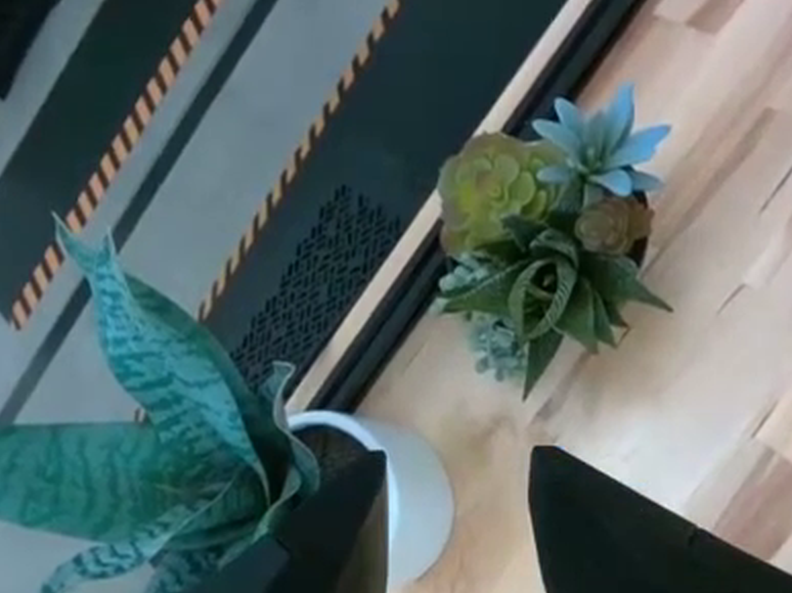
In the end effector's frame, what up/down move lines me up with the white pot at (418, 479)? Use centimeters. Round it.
12 centimeters down
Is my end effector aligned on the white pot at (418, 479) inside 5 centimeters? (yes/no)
no
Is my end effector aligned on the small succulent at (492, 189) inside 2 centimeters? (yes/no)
no
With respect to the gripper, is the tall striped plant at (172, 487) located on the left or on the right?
left
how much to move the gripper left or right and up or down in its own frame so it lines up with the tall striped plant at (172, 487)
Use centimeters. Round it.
11 centimeters to the left, then 10 centimeters down
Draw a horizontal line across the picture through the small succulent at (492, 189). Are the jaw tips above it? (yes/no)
no
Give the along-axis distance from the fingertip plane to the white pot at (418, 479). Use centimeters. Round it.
21 centimeters
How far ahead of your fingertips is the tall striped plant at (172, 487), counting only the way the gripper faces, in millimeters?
159 millimeters
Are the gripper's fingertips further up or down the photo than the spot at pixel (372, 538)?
up
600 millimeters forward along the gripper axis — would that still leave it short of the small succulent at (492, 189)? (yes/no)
no
